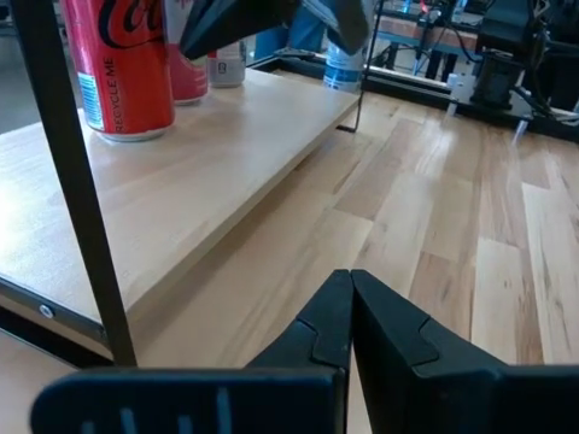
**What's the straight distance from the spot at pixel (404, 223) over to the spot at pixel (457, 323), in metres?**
roughly 0.112 m

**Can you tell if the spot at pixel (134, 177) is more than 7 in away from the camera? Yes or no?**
yes

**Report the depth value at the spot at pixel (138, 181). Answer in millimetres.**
Somewhere near 268 mm.

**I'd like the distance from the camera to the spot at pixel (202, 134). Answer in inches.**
I'd estimate 13.2 in.

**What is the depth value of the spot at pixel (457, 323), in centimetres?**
The depth is 24.7 cm.

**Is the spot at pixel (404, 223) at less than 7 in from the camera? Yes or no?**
no

